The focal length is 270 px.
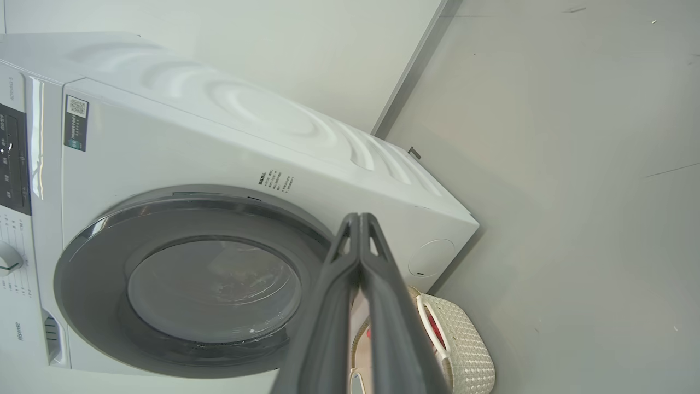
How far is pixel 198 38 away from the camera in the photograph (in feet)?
2.289

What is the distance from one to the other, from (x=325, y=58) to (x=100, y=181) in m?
0.663

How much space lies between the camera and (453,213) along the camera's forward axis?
0.429m

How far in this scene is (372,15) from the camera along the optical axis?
2.438 ft

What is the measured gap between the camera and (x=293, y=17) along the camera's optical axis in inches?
28.12

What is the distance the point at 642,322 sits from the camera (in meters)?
0.273

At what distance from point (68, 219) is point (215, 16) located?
0.617 m

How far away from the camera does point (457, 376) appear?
33.5cm

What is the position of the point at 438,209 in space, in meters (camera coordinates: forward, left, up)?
(0.415, -0.140, -0.022)

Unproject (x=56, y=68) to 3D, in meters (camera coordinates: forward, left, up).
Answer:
(0.251, 0.289, 0.126)

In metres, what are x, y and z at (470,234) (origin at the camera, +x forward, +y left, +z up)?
(0.456, -0.208, -0.067)

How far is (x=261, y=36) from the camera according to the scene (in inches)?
28.89

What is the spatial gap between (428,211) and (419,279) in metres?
0.142

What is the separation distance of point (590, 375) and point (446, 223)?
25.2 centimetres

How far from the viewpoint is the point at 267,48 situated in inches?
29.54

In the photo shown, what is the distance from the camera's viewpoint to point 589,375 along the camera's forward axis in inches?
12.12

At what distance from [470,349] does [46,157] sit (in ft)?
1.817

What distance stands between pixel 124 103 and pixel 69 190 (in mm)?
122
